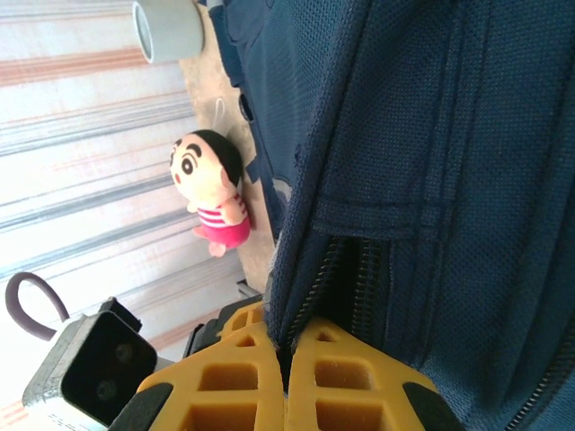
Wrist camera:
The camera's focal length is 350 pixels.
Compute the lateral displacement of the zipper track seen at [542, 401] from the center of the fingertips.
right 6.7 cm
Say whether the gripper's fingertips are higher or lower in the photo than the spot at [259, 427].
higher
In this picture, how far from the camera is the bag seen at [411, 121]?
approximately 7.7 cm
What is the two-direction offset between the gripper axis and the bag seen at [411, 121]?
right 2.7 cm / up 5.6 cm
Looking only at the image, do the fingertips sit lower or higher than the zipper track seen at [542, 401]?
higher
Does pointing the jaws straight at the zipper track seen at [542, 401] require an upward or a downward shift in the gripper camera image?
down
